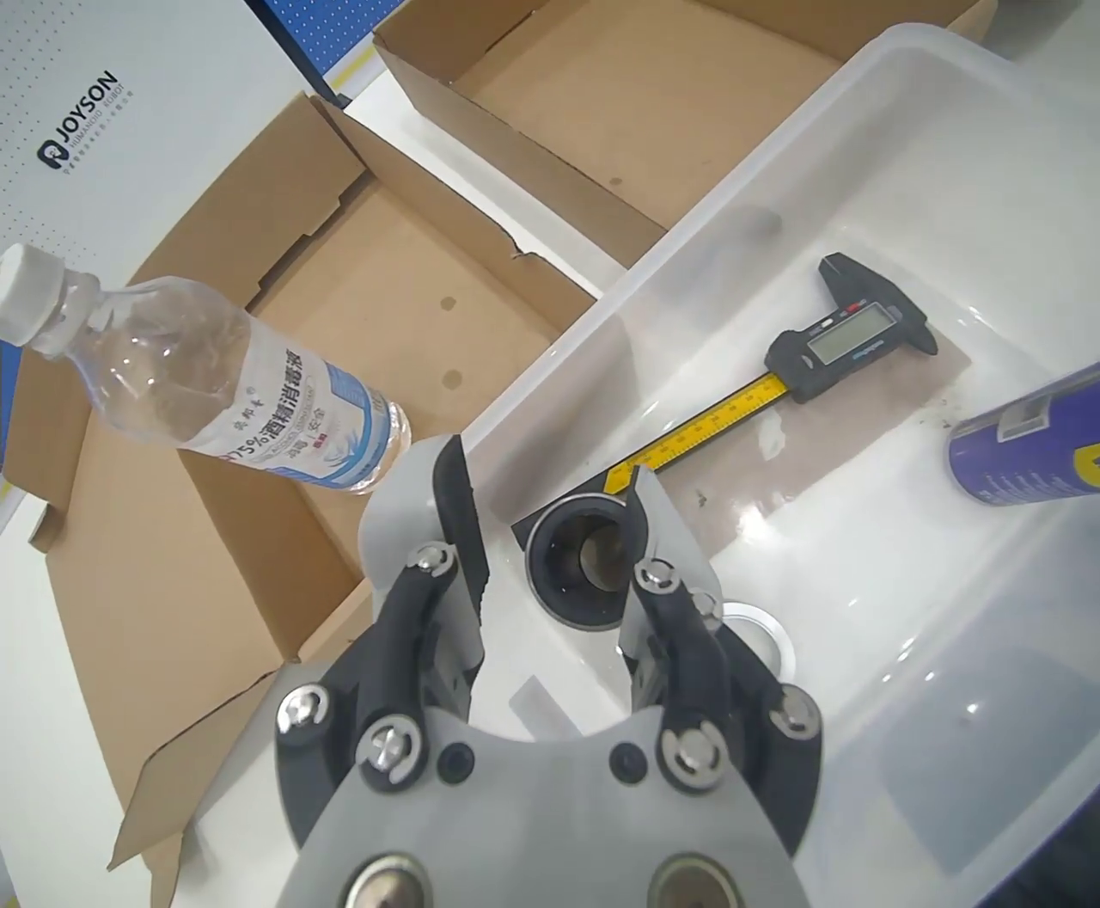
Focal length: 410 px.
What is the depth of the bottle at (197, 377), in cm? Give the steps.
True size ≈ 6.2 cm
Endpoints: (179, 448), (220, 293)
Size in the image = √((220 - 179)² + (448 - 293)²) = 160 px
Distance = focal length · true size / size in the image = 410 · 6.2 / 160 = 15.9 cm
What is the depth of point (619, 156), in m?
0.27
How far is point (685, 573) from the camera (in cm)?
9.8
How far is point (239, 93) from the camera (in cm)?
154.2
